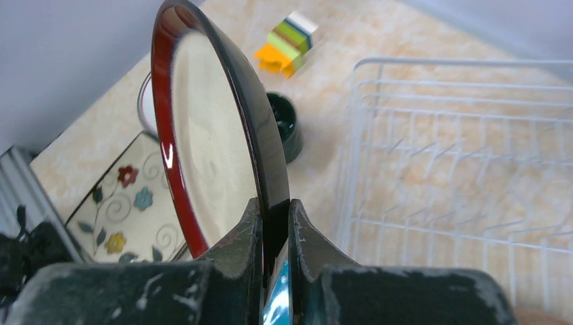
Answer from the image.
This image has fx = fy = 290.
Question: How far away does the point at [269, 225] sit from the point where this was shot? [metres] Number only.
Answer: 0.106

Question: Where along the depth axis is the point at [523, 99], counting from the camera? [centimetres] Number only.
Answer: 42.3

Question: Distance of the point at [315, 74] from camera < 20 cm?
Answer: No

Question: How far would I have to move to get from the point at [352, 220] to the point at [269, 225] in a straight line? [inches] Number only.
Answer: 13.0

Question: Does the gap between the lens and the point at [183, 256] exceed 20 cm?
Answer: Yes

